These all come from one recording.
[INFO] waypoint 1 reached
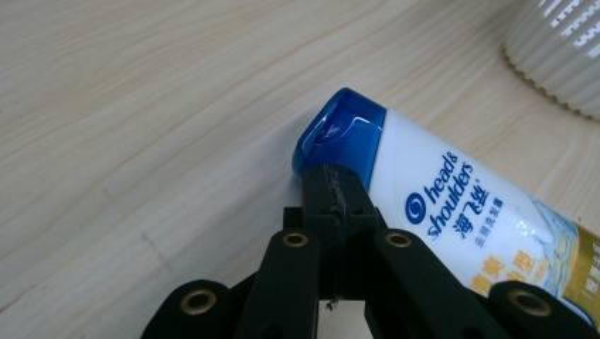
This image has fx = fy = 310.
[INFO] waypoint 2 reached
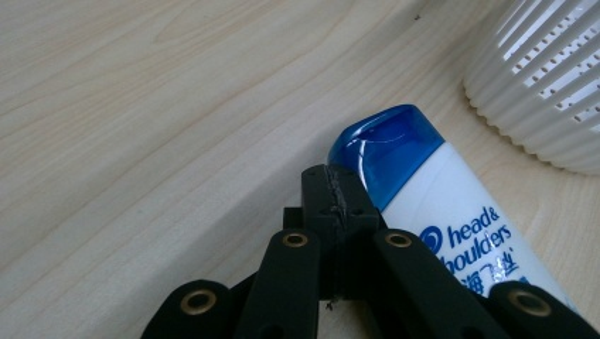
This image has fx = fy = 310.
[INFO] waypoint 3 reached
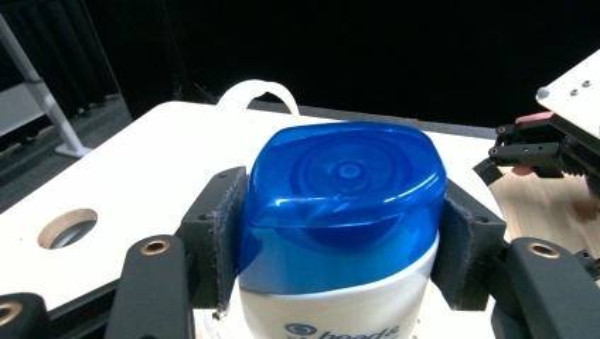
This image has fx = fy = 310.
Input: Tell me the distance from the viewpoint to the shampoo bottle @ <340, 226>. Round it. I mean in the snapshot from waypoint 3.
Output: The depth of the shampoo bottle @ <340, 226> is 7 cm.
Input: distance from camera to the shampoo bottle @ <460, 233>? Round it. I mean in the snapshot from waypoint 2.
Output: The camera sees the shampoo bottle @ <460, 233> at a depth of 9 cm.
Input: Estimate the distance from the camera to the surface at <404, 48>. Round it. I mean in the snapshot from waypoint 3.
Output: The surface at <404, 48> appears at a camera distance of 106 cm.
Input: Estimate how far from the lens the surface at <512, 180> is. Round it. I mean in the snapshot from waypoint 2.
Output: The estimated depth of the surface at <512, 180> from the camera is 15 cm.
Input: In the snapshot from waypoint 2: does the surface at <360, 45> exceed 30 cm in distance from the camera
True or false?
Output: False.
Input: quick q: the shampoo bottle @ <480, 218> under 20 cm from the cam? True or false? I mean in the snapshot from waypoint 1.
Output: True.
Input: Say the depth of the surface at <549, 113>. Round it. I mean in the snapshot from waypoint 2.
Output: The distance between the camera and the surface at <549, 113> comes out to 13 cm.
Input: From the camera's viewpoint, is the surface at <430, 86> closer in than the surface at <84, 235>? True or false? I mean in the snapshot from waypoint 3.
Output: False.
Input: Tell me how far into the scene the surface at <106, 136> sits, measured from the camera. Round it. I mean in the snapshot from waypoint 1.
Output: The distance between the camera and the surface at <106, 136> comes out to 14 cm.
